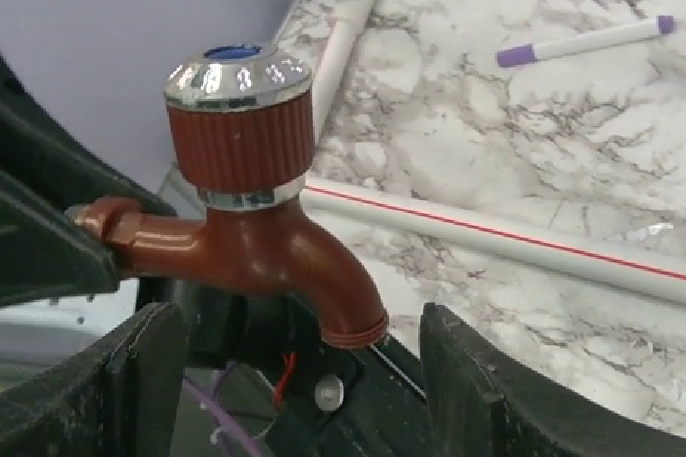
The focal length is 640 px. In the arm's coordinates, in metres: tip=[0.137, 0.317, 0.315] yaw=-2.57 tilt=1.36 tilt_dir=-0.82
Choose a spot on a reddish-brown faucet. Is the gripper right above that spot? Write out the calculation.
Reddish-brown faucet: at (256, 250)
Where the gripper would land: (671, 433)
Gap right in the image ≈ -0.019 m
Gap up in the image ≈ 0.023 m
Image right, in the arm's axes = (cos(yaw), sin(yaw)) = (cos(-2.57), sin(-2.57)) = (-0.841, -0.541)
Image up, in the arm's axes = (-sin(yaw), cos(yaw)) = (0.541, -0.841)
Move = gap right × image right + gap up × image up = -0.019 × (-0.841, -0.541) + 0.023 × (0.541, -0.841) = (0.028, -0.009) m
Target = tip + move = (0.137, 0.317) + (0.028, -0.009) = (0.165, 0.308) m
Length of the move = √(0.028² + (-0.009)²) = 0.029 m
Lined up (within 0.02 m)? 0.029 ≥ 0.02, so no
